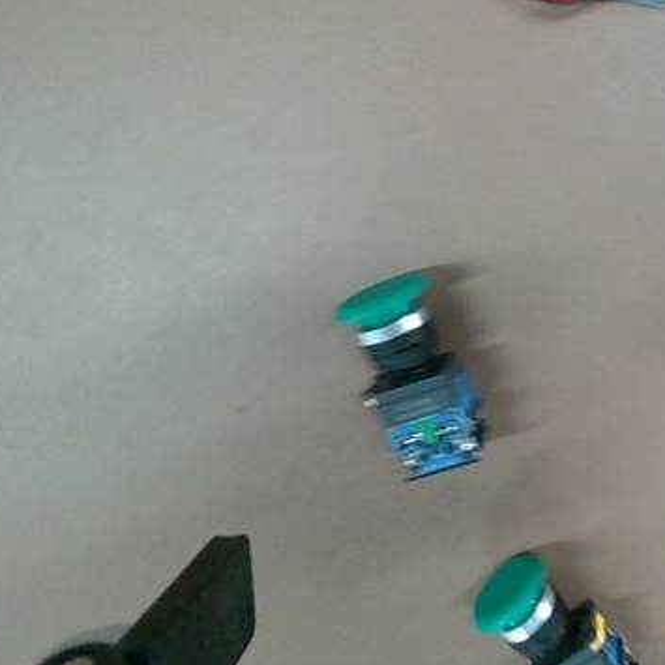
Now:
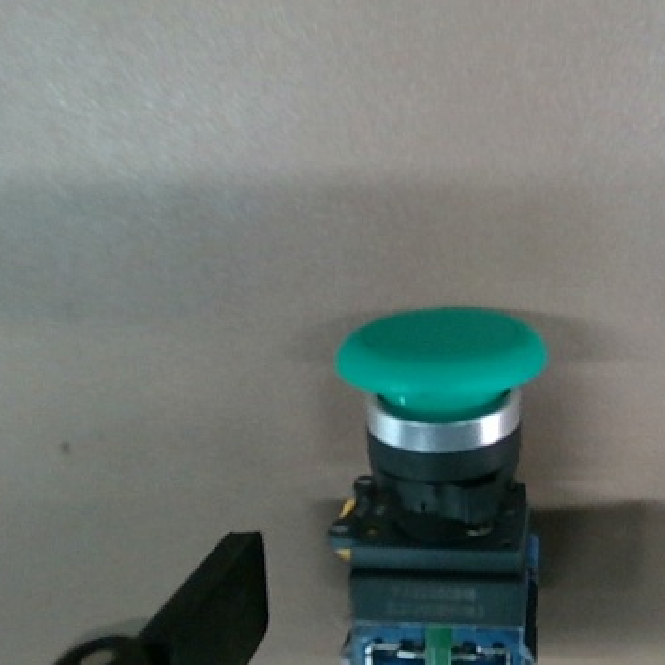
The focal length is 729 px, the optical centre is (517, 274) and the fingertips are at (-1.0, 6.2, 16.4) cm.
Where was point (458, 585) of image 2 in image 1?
[421, 397]
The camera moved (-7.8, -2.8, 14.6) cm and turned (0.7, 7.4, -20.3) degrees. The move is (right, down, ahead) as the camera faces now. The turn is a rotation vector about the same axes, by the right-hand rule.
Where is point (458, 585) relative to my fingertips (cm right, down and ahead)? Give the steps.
In image 1: (421, 397)
Lens distortion: small
Corrected for the turn = (421, 397) rotated by (-0.7, -7.4, 20.3) degrees = (285, 351)
Parallax in y = 351 − 585 = -234 px
Pixels from centre = 351 − 274 = 77 px
Depth = (focal length × move down − pixels from centre × move ahead) / parallax = (729 × (-2.8) − 77 × 14.6) / (-234) = (-2041.2 − 1124.2) / (-234) = -3165.4 / (-234) = 13.5 cm
Right of the camera = (x − centre x) × depth / focal length = (458 − 517) × 13.5 / 729 = -1.1 cm
Down from the camera = (y − centre y) × depth / focal length = (585 − 274) × 13.5 / 729 = 5.8 cm
From the fingertips = (right, down, depth) − fingertips = (-1.1, 5.8, 13.5) − (-1.0, 6.2, 16.4) = (-0.1, -0.4, -2.9) cm
Between the fingers? maybe
